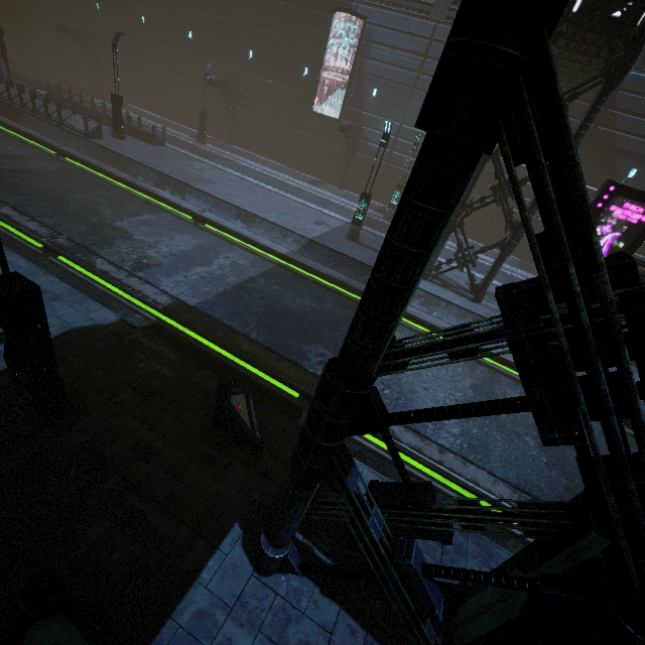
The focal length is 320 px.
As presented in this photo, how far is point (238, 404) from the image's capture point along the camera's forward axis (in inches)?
234

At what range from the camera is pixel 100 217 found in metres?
14.0

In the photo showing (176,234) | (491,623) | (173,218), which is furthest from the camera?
(173,218)

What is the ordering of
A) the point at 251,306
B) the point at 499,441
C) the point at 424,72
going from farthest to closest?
1. the point at 424,72
2. the point at 251,306
3. the point at 499,441

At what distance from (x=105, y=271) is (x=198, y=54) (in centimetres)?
3075

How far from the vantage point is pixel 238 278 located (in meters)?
13.0

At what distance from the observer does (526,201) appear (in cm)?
2352

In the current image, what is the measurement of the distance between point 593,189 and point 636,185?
2.29 m

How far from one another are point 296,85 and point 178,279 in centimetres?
2408

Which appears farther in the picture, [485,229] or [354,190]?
[354,190]

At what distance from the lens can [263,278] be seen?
13.6m

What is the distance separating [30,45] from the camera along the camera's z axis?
37219 millimetres

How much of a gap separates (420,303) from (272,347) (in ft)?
25.0

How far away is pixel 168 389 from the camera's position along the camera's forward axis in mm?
6457

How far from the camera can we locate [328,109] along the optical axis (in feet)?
87.2

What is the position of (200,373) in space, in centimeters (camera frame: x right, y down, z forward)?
(-267, 111, 702)

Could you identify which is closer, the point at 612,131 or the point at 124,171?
the point at 124,171

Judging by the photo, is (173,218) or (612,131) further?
(612,131)

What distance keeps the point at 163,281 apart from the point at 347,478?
34.8 feet

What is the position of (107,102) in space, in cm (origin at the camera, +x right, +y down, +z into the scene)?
(-2115, -2165, 3170)

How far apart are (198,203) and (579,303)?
18.8 m

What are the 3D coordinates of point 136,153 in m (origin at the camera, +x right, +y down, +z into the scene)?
(-11.36, -10.31, 19.70)

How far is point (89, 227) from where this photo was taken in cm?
1305
